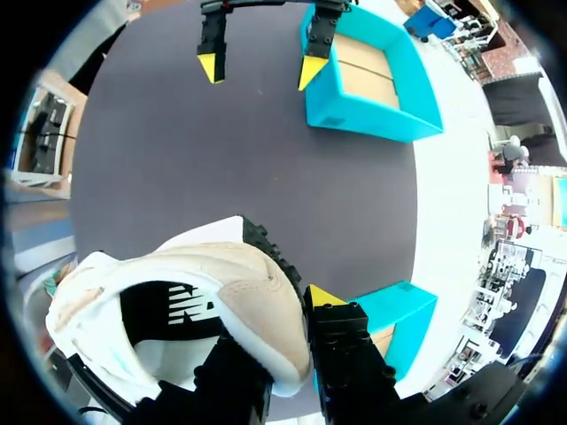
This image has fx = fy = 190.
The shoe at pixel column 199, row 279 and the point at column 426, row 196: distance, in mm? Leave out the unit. 612
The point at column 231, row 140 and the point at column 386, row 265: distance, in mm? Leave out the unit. 476
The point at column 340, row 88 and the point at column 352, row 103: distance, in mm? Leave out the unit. 34
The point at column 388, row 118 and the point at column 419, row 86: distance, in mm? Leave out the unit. 223
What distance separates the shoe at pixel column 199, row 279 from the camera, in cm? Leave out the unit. 6.5
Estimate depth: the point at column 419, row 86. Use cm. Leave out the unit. 31.7
